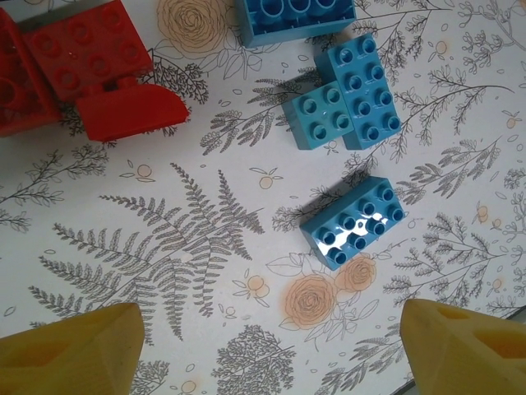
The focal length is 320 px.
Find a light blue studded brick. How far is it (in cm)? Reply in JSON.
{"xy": [342, 230], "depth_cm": 20.3}
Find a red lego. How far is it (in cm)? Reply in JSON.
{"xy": [90, 48], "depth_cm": 15.2}
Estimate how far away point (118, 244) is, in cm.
18.6
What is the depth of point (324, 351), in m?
0.236
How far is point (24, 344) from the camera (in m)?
0.069
